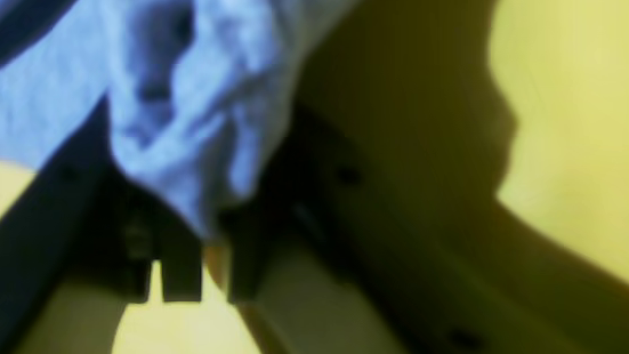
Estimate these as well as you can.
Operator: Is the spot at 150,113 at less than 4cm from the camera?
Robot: No.
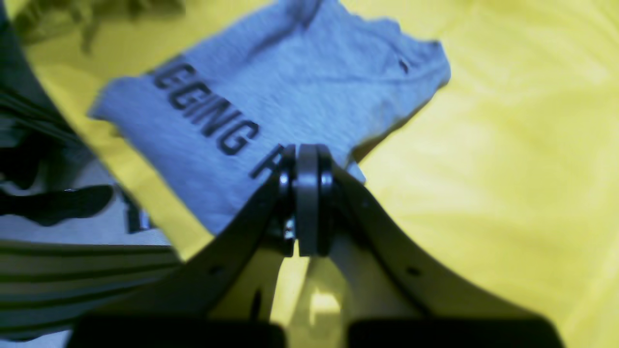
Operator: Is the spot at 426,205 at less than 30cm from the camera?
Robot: Yes.
